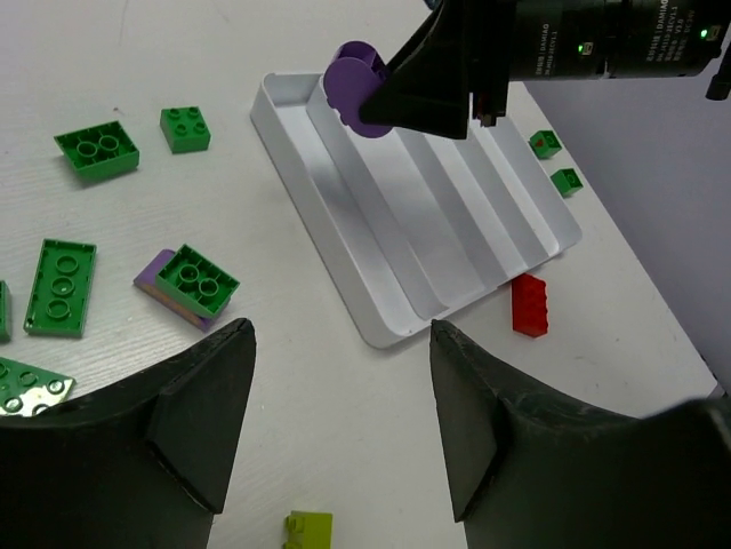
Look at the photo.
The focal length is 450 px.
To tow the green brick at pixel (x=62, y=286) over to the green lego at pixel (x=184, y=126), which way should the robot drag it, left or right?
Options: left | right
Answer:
right
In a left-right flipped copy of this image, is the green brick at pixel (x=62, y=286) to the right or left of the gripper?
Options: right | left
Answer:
right
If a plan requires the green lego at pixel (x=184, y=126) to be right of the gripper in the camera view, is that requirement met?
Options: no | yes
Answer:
no
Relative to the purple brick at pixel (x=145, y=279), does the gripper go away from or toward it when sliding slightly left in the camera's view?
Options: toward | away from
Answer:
toward
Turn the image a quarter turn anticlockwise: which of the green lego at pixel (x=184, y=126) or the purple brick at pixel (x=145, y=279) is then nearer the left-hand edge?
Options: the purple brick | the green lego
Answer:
the green lego
